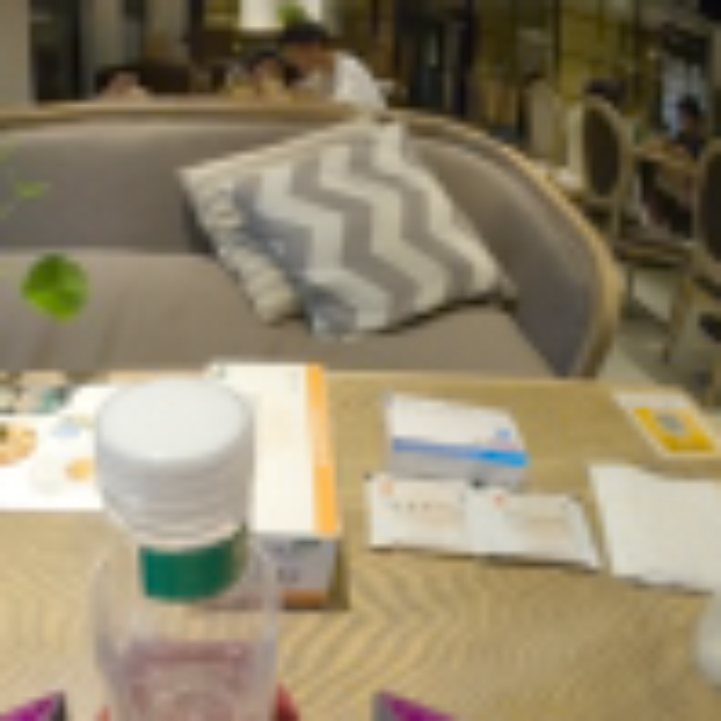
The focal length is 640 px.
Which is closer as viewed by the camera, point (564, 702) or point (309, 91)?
point (564, 702)

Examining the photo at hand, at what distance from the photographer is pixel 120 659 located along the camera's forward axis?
0.514ft

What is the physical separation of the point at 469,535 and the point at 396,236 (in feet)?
2.728

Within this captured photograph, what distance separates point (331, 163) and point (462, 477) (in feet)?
2.953

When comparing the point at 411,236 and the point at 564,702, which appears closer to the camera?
the point at 564,702

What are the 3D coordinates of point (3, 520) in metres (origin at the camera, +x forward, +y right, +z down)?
(0.319, -0.205, 0.089)

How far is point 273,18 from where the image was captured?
442.5 cm

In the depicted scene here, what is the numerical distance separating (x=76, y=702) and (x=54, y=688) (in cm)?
1.4

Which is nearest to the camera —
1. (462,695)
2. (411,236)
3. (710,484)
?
(462,695)

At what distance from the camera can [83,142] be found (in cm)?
121.9

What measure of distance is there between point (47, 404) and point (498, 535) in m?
0.328

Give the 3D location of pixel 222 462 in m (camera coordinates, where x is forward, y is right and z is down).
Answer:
(0.142, -0.031, 0.023)

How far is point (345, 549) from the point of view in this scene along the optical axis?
0.343m

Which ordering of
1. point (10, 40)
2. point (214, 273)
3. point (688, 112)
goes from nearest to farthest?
point (214, 273) → point (10, 40) → point (688, 112)

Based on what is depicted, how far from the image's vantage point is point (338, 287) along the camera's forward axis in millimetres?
1086

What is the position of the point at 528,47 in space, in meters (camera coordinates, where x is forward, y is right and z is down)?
(5.509, 1.772, -3.074)

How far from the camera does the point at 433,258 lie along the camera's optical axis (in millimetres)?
1148

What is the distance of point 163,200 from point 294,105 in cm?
35.8

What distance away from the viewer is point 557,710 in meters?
0.265

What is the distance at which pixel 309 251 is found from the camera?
1093 millimetres

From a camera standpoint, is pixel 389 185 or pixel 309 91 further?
pixel 309 91

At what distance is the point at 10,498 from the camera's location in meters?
0.334

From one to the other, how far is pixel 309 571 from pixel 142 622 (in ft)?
0.471
